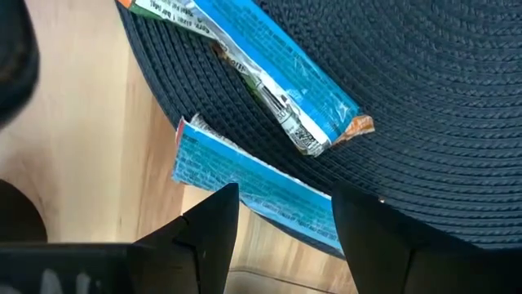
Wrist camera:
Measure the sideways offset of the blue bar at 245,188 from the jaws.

0.020 meters left

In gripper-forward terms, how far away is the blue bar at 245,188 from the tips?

0.029 meters

